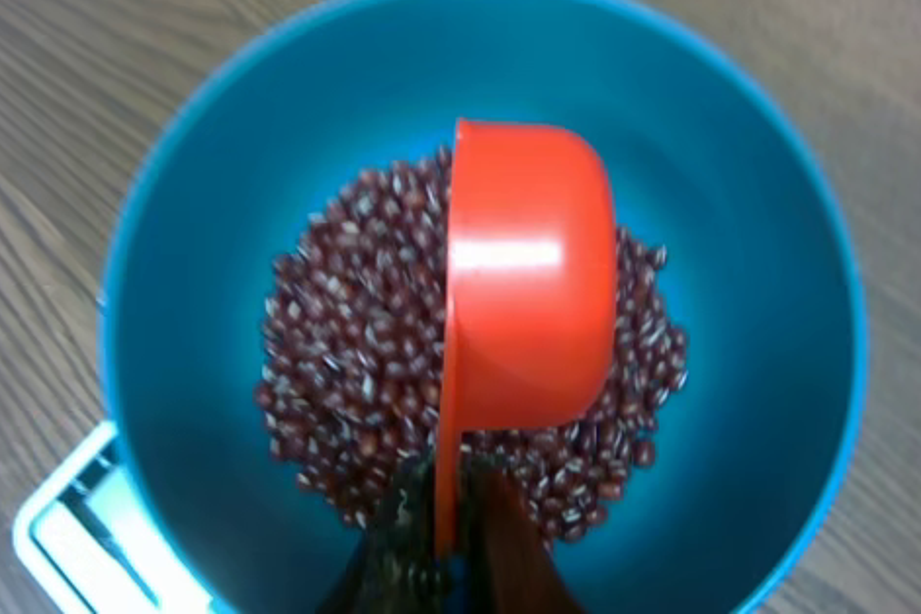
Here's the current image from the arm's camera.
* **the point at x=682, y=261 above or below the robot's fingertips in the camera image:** above
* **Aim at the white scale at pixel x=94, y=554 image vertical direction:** down
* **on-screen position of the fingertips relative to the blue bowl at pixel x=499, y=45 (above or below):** below
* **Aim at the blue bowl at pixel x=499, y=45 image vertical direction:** up
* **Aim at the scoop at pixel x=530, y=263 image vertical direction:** up
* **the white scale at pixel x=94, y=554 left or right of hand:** left
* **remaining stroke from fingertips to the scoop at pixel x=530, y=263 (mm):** 20
